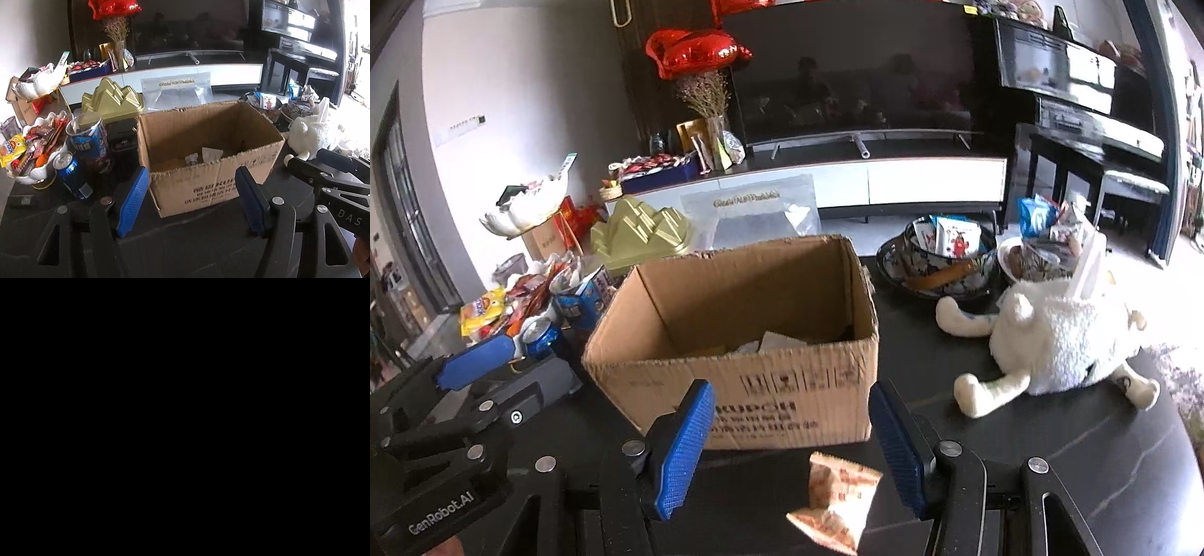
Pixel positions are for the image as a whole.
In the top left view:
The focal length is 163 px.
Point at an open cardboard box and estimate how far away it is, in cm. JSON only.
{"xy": [207, 185], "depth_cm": 24.3}
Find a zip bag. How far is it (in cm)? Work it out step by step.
Pixel: (178, 93)
Edge pixels: (143, 95), (211, 88)
Size in pixels = √((211 - 143)² + (95 - 88)²) = 68 px
Real size ≈ 20.1 cm
Depth = focal length × real size / size in pixels = 163 × 20.1 / 68 = 48.2 cm
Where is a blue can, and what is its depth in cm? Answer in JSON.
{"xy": [72, 175], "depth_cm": 25.1}
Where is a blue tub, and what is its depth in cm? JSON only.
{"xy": [90, 138], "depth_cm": 29.8}
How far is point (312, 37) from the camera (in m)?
1.44
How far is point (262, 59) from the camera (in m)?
1.45
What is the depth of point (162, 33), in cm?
133.5
